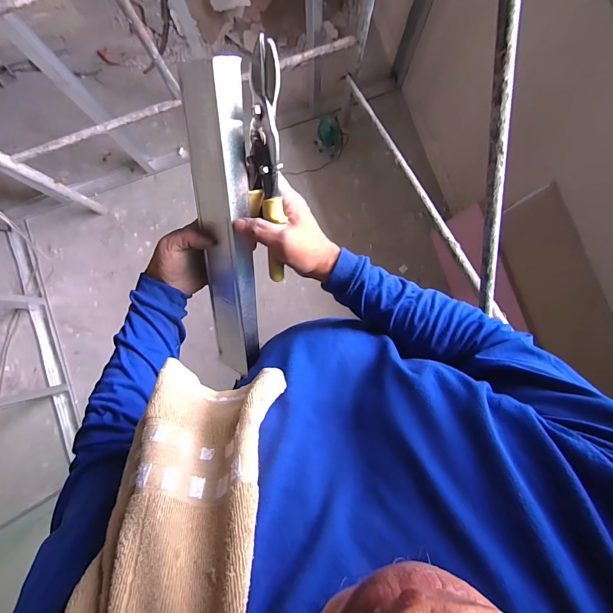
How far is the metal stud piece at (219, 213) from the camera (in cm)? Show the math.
Endpoints: (209, 58), (232, 368)
Physical size ~ 39.8 cm
Apparent size = sqrt((232 - 209)**2 + (368 - 58)**2) = 311 px
Focal length ~ 330 px
Distance = focal length * physical size / apparent size = 330 * 39.8 / 311 = 42.2 cm
